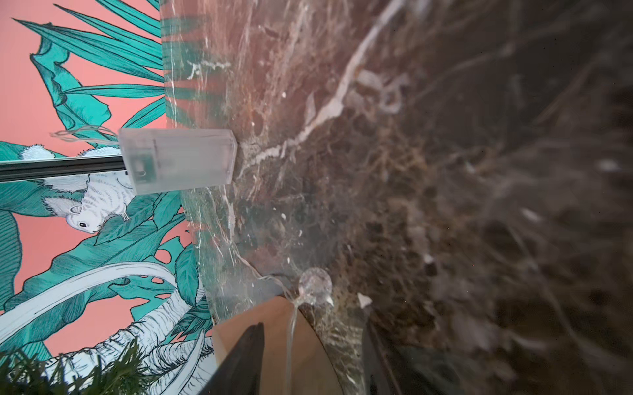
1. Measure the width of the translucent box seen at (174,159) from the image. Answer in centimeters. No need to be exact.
5 cm
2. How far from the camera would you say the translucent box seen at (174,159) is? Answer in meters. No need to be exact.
0.17 m
